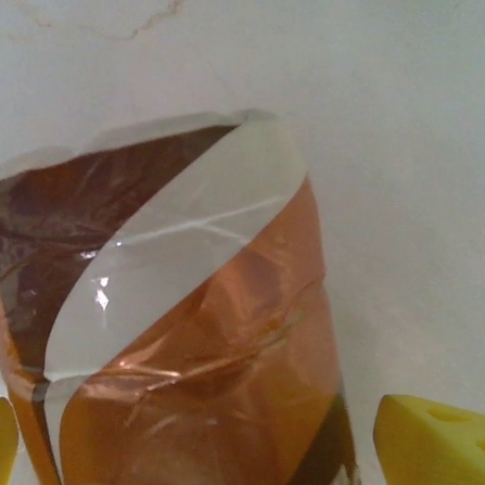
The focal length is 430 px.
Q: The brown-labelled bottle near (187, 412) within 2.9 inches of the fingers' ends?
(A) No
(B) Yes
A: B
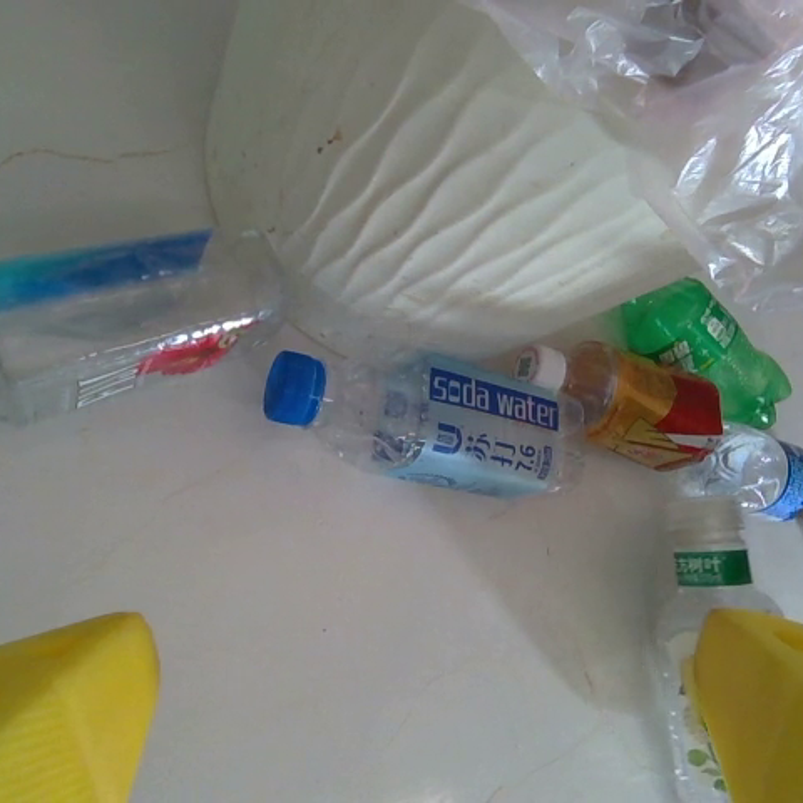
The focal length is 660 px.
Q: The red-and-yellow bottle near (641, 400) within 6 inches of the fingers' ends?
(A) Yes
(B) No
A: B
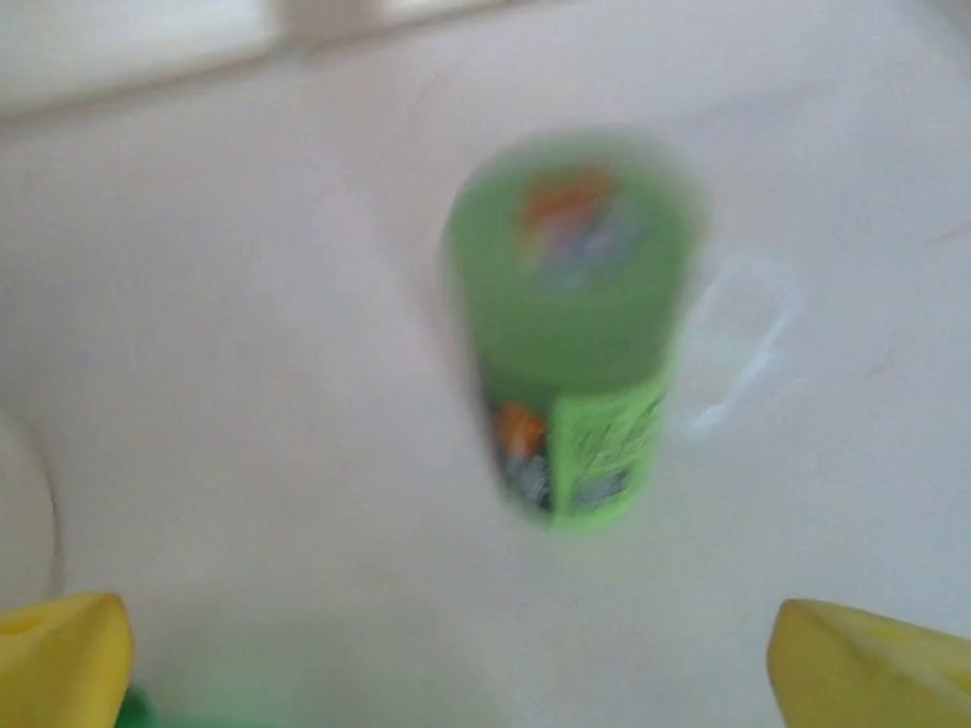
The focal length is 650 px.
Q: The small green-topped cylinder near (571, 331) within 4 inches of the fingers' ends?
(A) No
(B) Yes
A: B
